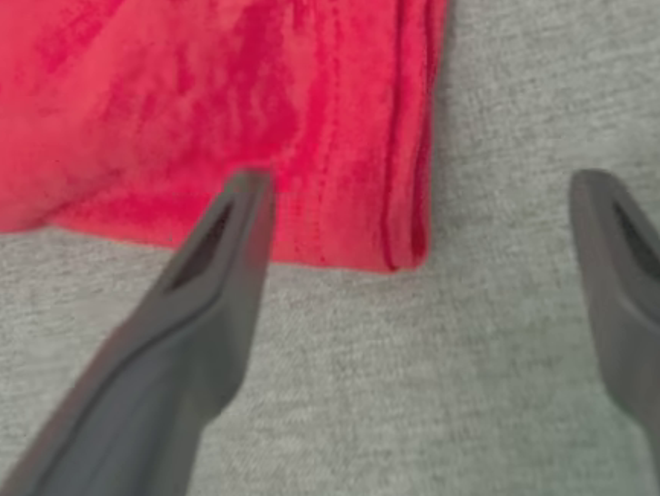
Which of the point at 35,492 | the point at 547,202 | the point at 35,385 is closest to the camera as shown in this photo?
the point at 35,492

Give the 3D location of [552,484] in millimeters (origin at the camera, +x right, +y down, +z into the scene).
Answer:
(39, 41, 133)

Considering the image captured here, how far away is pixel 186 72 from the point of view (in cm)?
13.8

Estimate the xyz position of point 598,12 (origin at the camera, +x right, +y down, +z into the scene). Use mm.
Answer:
(47, -42, 125)

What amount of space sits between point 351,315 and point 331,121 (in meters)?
0.04

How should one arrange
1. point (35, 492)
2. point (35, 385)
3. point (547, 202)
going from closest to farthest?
point (35, 492) < point (547, 202) < point (35, 385)

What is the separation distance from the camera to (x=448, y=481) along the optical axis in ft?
0.46

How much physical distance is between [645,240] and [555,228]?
4.4cm

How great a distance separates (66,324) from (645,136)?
12.6 centimetres

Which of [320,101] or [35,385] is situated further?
[35,385]

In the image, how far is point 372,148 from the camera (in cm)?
13.1

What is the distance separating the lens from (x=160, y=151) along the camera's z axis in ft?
0.47

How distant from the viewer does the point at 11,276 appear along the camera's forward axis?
17.8cm

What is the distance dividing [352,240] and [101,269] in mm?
64

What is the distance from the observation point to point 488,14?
0.437 ft

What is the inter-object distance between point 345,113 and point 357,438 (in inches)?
2.40

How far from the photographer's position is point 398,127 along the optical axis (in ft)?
0.43

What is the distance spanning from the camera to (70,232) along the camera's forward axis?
0.560 feet

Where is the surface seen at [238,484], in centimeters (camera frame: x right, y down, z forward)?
(-1.8, 4.6, 15.6)

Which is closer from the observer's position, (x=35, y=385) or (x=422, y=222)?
(x=422, y=222)

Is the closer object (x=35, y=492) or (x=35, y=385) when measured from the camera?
(x=35, y=492)

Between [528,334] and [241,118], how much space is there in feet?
0.22

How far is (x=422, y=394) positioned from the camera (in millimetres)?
141
